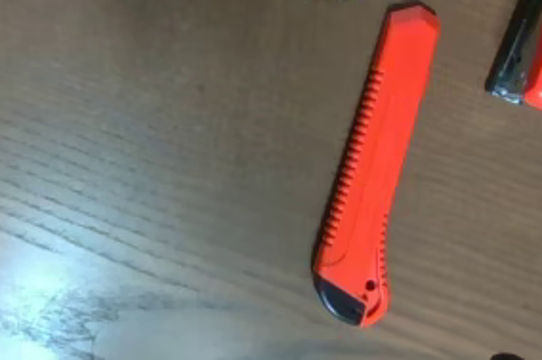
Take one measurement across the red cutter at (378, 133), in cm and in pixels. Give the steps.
Real size: about 14.5 cm
Opposite edges: (344, 321), (402, 8)
Apparent size = sqrt((402 - 344)^2 + (321 - 8)^2) = 318 px
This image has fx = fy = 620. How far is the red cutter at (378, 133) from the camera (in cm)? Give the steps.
Depth = focal length * real size / apparent size = 620 * 14.5 / 318 = 28.3 cm
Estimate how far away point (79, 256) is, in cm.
29.0
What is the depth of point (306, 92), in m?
0.285
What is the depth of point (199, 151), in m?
0.286
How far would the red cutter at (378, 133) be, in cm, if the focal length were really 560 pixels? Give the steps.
Depth = focal length * real size / apparent size = 560 * 14.5 / 318 = 25.5 cm
